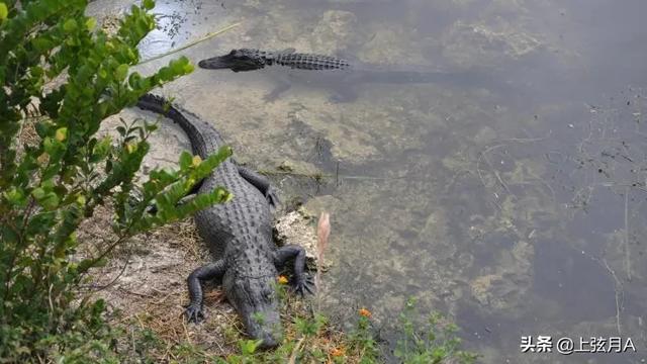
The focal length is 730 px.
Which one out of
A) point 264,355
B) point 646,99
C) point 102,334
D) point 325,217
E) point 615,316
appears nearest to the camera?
point 325,217

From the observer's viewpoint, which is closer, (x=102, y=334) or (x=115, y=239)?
(x=102, y=334)

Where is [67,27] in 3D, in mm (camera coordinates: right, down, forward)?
(-890, -535, 2525)

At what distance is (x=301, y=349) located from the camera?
368 cm

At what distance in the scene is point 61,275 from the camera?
10.6 ft

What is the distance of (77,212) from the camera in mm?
2924

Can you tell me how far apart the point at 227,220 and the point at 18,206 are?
2.74 m

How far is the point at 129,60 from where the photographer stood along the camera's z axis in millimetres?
2609

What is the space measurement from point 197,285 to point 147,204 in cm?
222

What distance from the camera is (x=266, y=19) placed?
27.1 feet

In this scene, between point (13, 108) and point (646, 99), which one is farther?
point (646, 99)

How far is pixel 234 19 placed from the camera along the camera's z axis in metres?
8.08

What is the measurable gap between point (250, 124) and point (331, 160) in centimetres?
90

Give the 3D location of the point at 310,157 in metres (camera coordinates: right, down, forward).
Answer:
(-0.11, -0.22, 6.38)

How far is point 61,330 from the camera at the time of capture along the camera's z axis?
3299 mm

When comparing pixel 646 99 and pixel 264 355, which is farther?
pixel 646 99

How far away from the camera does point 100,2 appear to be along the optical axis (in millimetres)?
8133

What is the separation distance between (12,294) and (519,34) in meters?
6.37

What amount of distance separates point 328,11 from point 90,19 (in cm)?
589

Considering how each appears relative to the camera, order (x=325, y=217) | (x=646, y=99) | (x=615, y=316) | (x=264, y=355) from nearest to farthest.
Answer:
(x=325, y=217)
(x=264, y=355)
(x=615, y=316)
(x=646, y=99)

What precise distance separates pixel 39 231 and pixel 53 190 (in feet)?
0.62

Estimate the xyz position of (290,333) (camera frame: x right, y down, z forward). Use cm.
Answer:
(-21, 97, 469)

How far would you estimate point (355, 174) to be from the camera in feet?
20.4
